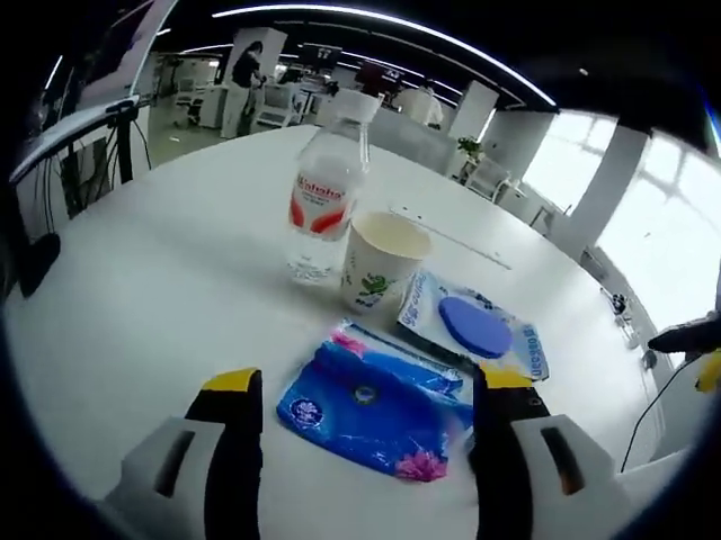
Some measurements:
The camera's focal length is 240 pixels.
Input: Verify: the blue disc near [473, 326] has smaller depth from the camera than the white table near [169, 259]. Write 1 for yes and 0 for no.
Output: 0
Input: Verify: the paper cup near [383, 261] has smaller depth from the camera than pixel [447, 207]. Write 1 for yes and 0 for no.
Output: 1
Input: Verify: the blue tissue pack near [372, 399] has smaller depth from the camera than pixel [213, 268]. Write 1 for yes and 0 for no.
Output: 1
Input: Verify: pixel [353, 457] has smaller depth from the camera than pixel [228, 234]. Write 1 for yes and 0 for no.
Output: 1
